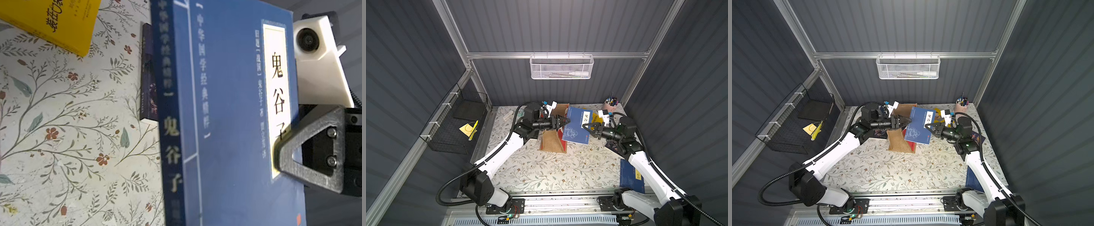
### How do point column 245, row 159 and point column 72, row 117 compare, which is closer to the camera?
I'd say point column 245, row 159.

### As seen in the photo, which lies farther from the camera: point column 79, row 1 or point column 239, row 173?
Point column 79, row 1, I'd say.

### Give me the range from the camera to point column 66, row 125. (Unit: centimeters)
Depth: 43 cm.

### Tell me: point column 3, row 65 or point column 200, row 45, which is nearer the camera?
Point column 200, row 45 sits closer.

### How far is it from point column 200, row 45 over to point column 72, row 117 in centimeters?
It's about 37 cm.

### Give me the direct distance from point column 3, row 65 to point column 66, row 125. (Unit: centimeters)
It's about 10 cm.

